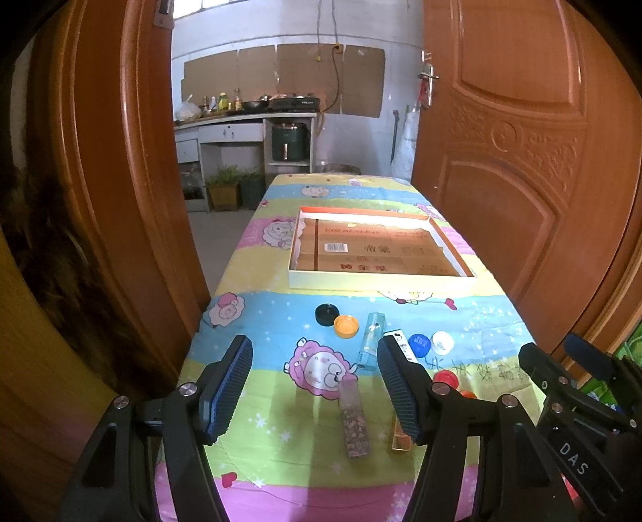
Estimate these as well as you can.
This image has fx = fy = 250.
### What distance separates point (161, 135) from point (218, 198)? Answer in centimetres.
175.0 centimeters

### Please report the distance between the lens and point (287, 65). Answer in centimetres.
149.1 centimeters

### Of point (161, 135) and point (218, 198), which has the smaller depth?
point (161, 135)

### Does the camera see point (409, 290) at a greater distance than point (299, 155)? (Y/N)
N

